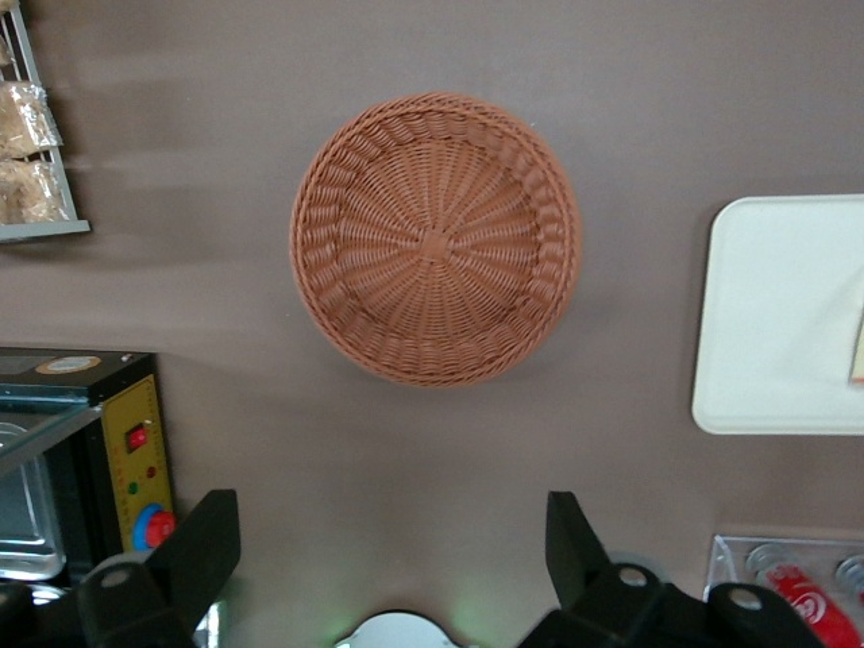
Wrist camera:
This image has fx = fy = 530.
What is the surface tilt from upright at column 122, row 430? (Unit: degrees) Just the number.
2
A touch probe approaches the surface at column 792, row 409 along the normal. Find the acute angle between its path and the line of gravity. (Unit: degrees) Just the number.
0
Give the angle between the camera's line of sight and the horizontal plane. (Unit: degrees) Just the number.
75
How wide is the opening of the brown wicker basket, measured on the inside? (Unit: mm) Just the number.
272
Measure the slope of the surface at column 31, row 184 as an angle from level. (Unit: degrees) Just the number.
13
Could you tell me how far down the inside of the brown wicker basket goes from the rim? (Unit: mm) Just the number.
48
